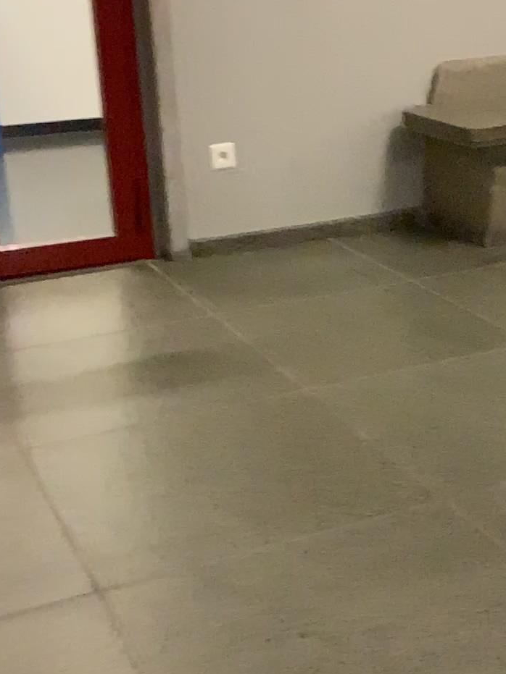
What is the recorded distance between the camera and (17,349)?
334 centimetres

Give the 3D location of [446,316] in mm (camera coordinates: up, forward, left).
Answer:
(62, 3449, -583)

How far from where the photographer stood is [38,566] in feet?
7.16

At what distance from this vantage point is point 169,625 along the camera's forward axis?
1970 millimetres

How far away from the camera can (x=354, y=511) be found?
231 centimetres

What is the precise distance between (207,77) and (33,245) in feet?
2.72

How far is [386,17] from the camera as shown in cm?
417

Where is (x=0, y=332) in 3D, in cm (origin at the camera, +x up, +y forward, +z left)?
(1, 348, 75)

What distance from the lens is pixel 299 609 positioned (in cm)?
200

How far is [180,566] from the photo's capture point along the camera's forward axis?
2.16m

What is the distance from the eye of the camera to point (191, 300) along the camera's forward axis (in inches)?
146

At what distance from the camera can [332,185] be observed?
429cm

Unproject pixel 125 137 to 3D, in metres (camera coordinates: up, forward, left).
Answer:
(0.67, 3.90, 0.42)
